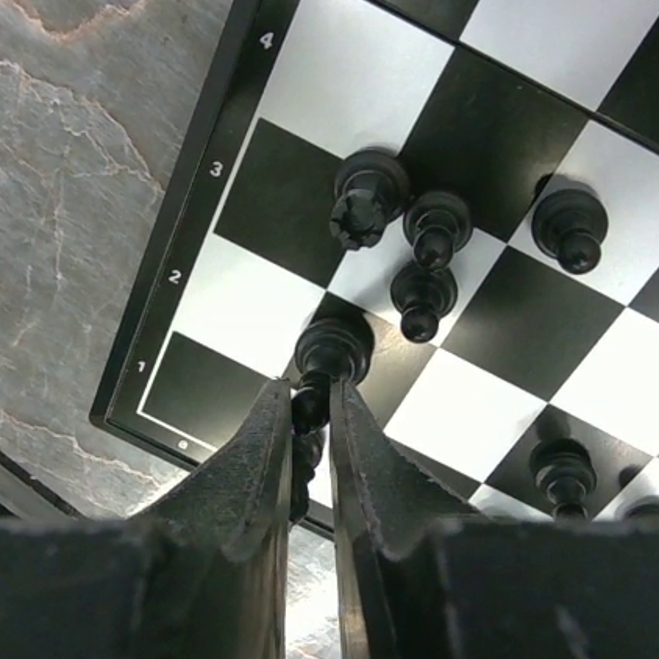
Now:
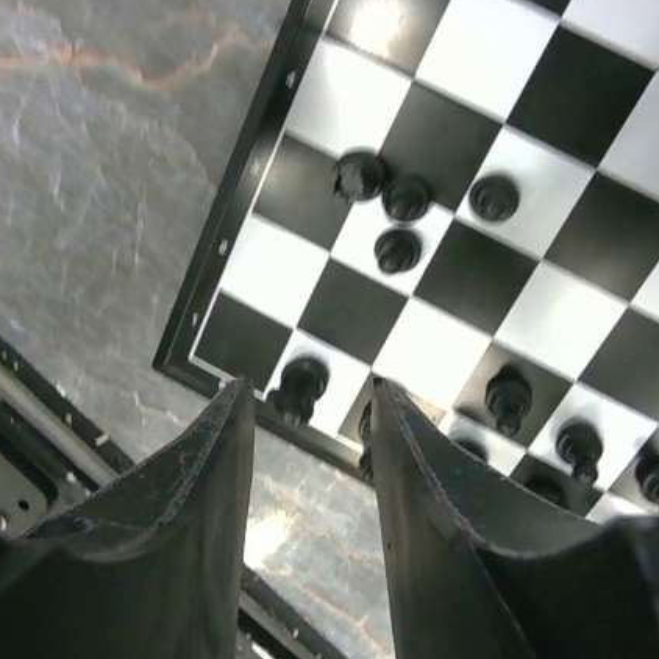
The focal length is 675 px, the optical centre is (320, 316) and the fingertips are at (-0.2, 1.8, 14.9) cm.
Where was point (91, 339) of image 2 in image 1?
[9, 373]
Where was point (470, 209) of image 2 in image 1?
[532, 241]
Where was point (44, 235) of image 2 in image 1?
out of view
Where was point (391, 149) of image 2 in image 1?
[418, 147]
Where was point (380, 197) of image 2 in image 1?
[401, 219]
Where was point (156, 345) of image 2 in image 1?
[96, 384]
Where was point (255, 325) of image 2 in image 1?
[222, 375]
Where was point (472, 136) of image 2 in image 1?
[541, 134]
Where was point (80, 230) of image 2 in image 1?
out of view
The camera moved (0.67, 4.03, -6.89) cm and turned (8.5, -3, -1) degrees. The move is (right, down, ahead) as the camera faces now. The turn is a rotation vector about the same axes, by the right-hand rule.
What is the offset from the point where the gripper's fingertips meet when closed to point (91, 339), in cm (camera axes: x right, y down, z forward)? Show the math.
Match in image 1: (9, 373)
Lens distortion: small
Corrected for the turn = (9, 373) rotated by (-8.5, 3, 1) degrees = (43, 468)
Disparity in y = 468 - 339 = 129 px
Pixels from centre = 468 - 316 = 152 px
Depth = (focal length · move down - pixels from centre · move ahead) / disparity = (675 · 4.03 - 152 · (-6.89)) / 129 = (2720.25 - (-1047.28)) / 129 = 3767.53 / 129 = 29.2 cm
Right of the camera = (x - centre x) · depth / focal length = (91 - 320) · 29.2 / 675 = -9.9 cm
Down from the camera = (y - centre y) · depth / focal length = (339 - 316) · 29.2 / 675 = 1.0 cm
From the fingertips = (right, down, depth) - fingertips = (-9.9, 1.0, 29.2) - (-0.2, 1.8, 14.9) = (-9.7, -0.8, 14.3) cm
Would closing now pinch that exact spot? no
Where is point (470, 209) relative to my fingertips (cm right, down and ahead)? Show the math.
Match in image 1: (532, 241)
Lens distortion: small
Corrected for the turn = (532, 241) rotated by (-8.5, 3, 1) degrees = (571, 345)
Disparity in y = 345 - 209 = 136 px
Pixels from centre = 345 - 316 = 29 px
Depth = (focal length · move down - pixels from centre · move ahead) / disparity = (675 · 4.03 - 29 · (-6.89)) / 136 = (2720.25 - (-199.81)) / 136 = 2920.06 / 136 = 21.5 cm
Right of the camera = (x - centre x) · depth / focal length = (470 - 320) · 21.5 / 675 = 4.8 cm
Down from the camera = (y - centre y) · depth / focal length = (209 - 316) · 21.5 / 675 = -3.4 cm
From the fingertips = (right, down, depth) - fingertips = (4.8, -3.4, 21.5) - (-0.2, 1.8, 14.9) = (5.0, -5.2, 6.6) cm
Would closing now pinch that exact spot? no
